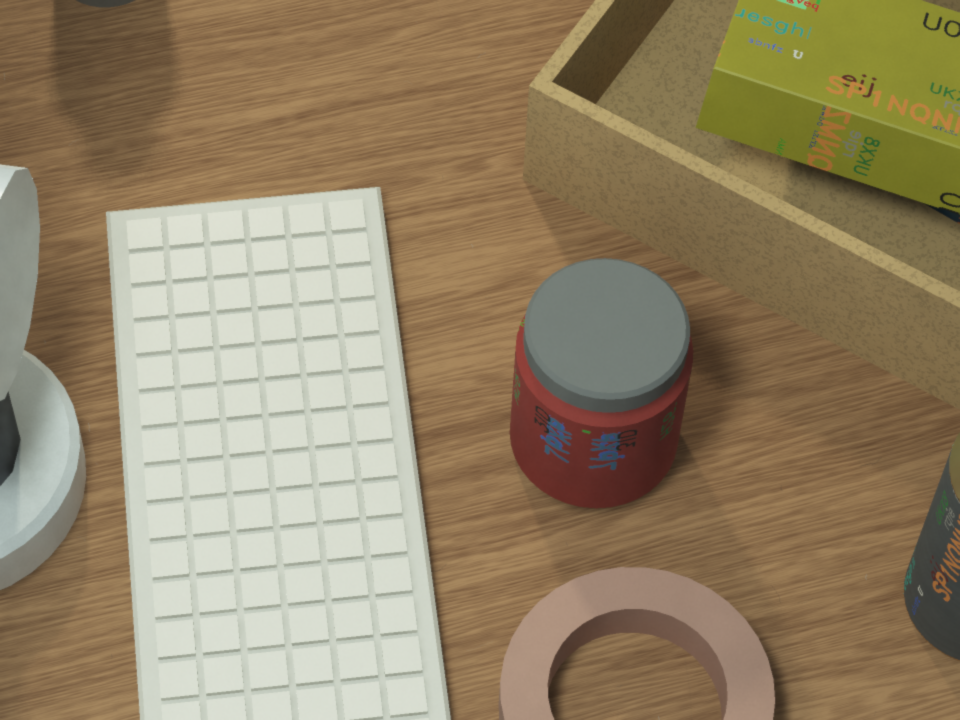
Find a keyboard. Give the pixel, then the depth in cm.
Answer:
[271,464], 117.1 cm

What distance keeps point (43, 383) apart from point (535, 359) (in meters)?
0.23

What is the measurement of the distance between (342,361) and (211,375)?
2.36 inches

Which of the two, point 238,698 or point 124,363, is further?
point 124,363

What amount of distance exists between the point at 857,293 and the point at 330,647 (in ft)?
0.94

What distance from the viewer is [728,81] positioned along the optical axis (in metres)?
1.18

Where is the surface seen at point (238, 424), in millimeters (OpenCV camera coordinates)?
(-108, 29, 1177)

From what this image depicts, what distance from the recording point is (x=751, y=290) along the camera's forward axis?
1.23m

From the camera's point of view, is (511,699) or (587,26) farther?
(587,26)

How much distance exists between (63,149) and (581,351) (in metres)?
0.31

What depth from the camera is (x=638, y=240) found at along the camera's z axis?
125.4 centimetres

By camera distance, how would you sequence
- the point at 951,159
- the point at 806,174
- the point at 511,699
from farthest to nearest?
the point at 806,174 → the point at 951,159 → the point at 511,699

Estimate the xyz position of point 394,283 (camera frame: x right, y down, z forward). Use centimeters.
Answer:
(-4.0, -3.6, 123.8)

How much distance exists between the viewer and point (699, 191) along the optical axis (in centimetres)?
119.4

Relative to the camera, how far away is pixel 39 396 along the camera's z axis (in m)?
1.16

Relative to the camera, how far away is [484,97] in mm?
1295

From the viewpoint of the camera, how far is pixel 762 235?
1.19 metres

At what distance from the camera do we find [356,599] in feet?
3.73
